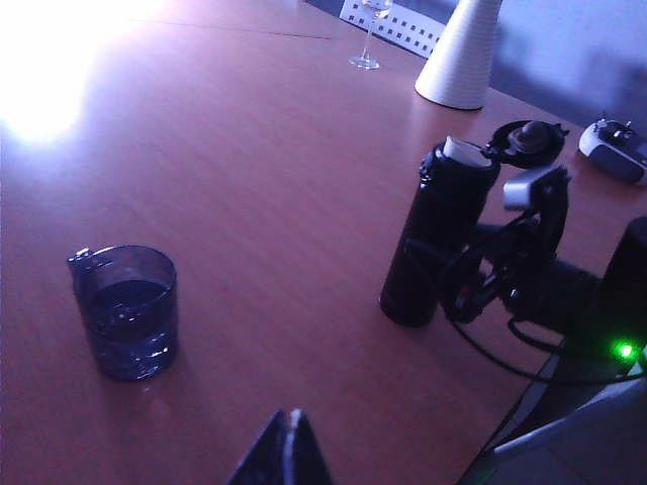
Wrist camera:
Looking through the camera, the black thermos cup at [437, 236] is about 44 cm away.
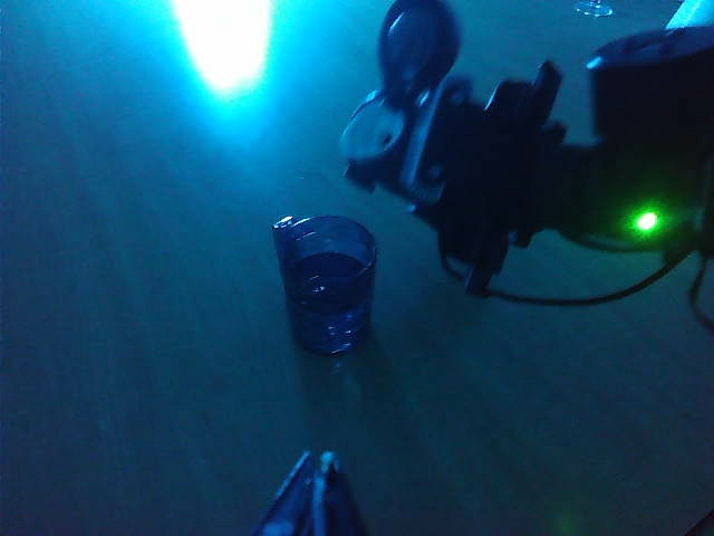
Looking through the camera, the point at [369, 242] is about 41 cm away.
